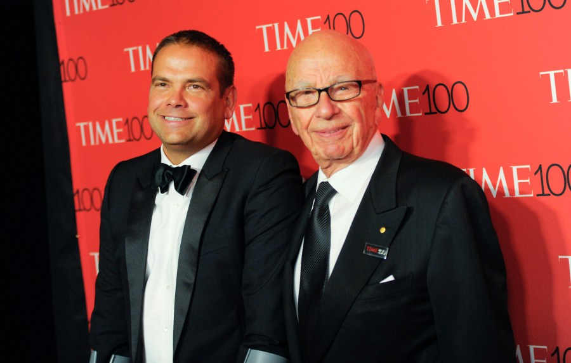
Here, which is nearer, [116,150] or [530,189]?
[530,189]

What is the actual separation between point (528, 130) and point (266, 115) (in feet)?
3.38

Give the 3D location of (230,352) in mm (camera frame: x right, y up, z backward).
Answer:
(-173, -539, -2068)

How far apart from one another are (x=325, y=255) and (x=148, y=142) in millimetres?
1442

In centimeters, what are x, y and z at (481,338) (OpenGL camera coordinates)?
(48, -39, -161)

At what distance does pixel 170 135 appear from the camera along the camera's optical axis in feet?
7.00

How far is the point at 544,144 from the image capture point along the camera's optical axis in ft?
6.95

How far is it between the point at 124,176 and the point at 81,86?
96 cm

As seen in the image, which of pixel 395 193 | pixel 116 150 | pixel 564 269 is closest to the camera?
pixel 395 193

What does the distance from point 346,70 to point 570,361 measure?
120 cm

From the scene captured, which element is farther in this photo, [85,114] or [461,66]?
[85,114]

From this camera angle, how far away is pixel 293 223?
6.82 feet

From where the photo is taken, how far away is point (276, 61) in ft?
8.62

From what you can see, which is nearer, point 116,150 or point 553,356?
point 553,356

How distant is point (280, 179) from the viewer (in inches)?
83.6

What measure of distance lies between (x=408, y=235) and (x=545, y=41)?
879 millimetres

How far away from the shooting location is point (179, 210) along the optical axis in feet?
7.13

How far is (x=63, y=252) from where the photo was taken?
3.23m

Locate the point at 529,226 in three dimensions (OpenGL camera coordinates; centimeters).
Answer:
(80, -15, -216)

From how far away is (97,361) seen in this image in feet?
7.65

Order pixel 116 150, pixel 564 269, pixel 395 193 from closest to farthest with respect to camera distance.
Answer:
pixel 395 193
pixel 564 269
pixel 116 150

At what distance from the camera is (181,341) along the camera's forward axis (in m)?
2.05

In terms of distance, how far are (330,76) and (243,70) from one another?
0.94 metres
